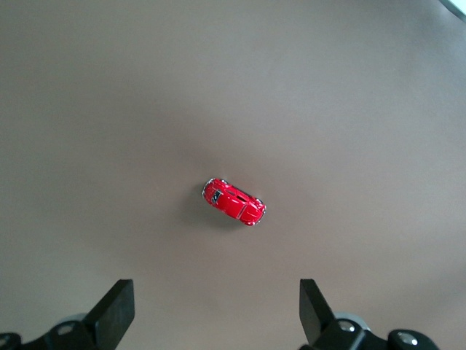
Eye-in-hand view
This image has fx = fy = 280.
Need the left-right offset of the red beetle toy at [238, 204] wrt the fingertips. 1.5 cm right
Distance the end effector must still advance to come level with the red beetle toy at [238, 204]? approx. 29.3 cm
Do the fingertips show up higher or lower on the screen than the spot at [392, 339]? higher
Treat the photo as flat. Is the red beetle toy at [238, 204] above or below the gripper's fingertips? above
